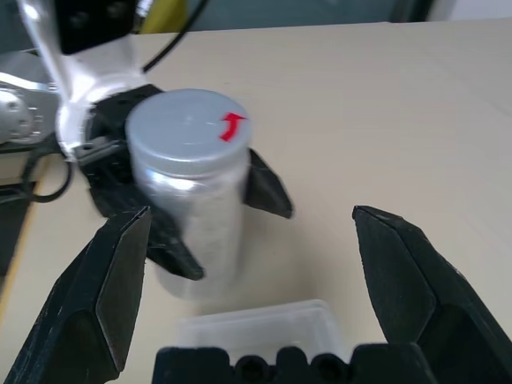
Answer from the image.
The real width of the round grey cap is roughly 5.1 cm.
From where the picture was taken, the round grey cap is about 14.2 cm away.
